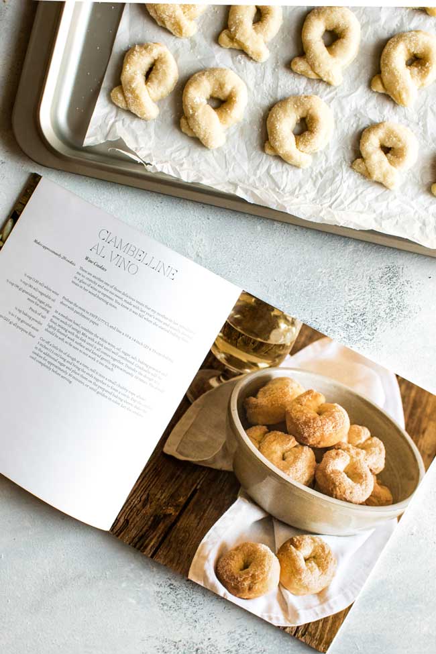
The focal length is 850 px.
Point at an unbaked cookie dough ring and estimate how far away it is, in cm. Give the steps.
Location: (206, 113)
Endpoints: (200, 140), (226, 68)
Span in pixels = √((226 - 200)² + (140 - 68)²) = 77 px
True span ≈ 5.3 cm
Depth = focal length · true span / span in pixels = 850 · 5.3 / 77 = 58.5 cm
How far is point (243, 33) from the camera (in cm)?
58.4
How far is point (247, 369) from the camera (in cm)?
61.2
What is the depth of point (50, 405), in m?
0.606
